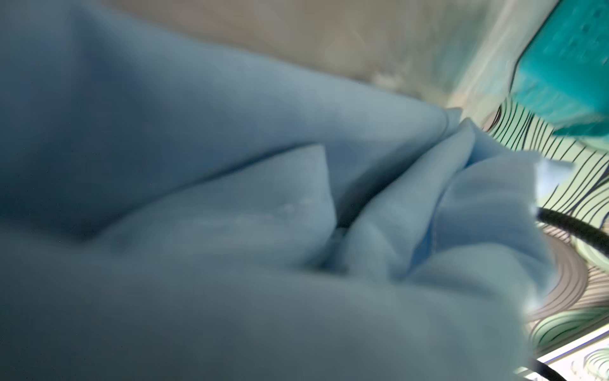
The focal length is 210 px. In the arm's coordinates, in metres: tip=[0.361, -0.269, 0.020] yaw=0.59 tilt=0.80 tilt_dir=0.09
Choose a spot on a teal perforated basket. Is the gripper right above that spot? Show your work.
Teal perforated basket: at (550, 76)
Where the gripper would land: (277, 292)
Error right in the image ≈ 0.336 m
Error up in the image ≈ 0.023 m
Image right, in the arm's axes = (cos(yaw), sin(yaw)) = (cos(0.59), sin(0.59)) = (0.831, 0.556)
Image up, in the arm's axes = (-sin(yaw), cos(yaw)) = (-0.556, 0.831)
Move = error right × image right + error up × image up = 0.336 × (0.831, 0.556) + 0.023 × (-0.556, 0.831) = (0.266, 0.206) m
Goal = tip + move = (0.361, -0.269) + (0.266, 0.206) = (0.627, -0.063) m
Distance to move = √(0.266² + 0.206²) = 0.336 m
Lined up (within 0.02 m)? 0.336 ≥ 0.02, so no
